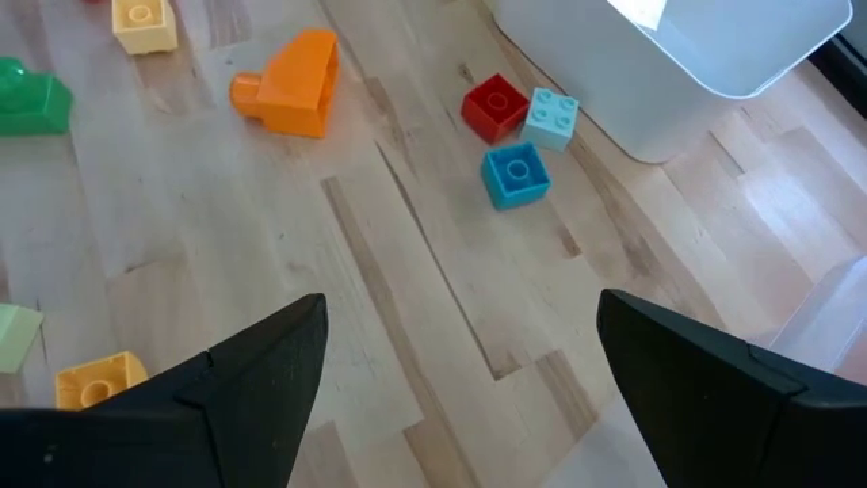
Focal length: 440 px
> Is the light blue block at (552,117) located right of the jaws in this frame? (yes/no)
yes
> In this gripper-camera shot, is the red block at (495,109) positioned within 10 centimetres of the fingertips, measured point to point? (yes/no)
no
